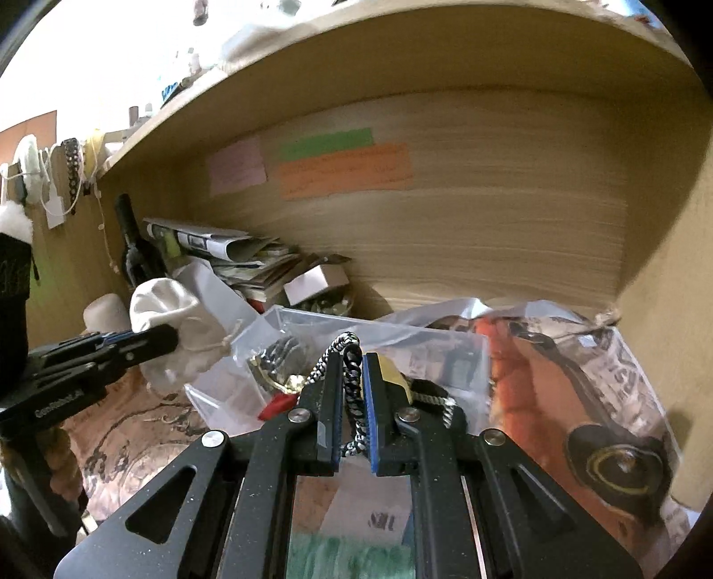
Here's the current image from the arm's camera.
distance from camera to the orange plastic bag at <570, 378>?
The distance from the camera to the orange plastic bag at <570, 378> is 23.6 cm.

How far is the spot at pixel <309, 292> from me, looking through this camera?
The distance from the camera to the spot at pixel <309, 292> comes out to 38.4 cm.

Depth estimate for the spot at pixel <228, 220>, please.
The distance between the lens and the spot at pixel <228, 220> is 48.3 cm.

Tell me the distance from the viewpoint to the spot at pixel <135, 258>.
Judging by eye, the spot at pixel <135, 258> is 30.2 cm from the camera.

Based on this photo, what's the distance between the orange plastic bag at <570, 378> and the spot at pixel <228, 220>?
Taking depth into account, the orange plastic bag at <570, 378> and the spot at pixel <228, 220> are 60.3 cm apart.

